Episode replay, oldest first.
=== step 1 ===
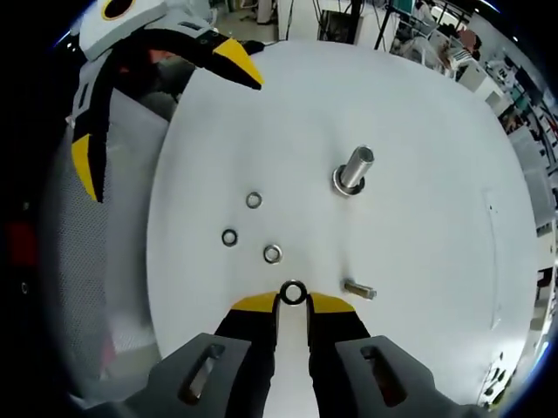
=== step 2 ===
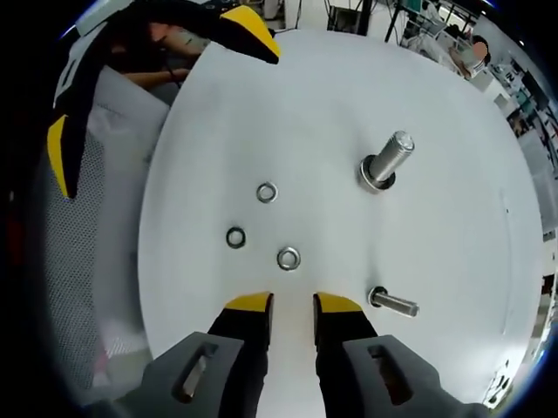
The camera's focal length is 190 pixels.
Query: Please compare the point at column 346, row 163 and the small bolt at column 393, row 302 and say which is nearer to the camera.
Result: The small bolt at column 393, row 302
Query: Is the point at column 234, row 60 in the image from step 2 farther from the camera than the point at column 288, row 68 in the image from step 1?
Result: No
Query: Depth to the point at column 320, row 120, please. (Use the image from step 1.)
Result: Approx. 8.9 inches
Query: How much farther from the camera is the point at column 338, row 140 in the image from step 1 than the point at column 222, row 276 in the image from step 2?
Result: 2.8 inches
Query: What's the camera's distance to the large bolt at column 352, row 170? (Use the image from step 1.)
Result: Approx. 6.1 inches
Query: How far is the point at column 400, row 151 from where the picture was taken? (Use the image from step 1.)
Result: Approx. 8.4 inches
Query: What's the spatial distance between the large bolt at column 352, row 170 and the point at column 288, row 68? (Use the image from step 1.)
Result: Approx. 10.4 inches
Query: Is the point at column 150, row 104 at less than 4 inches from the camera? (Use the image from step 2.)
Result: No
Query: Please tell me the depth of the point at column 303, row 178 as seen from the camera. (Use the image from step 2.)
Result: Approx. 6.5 inches
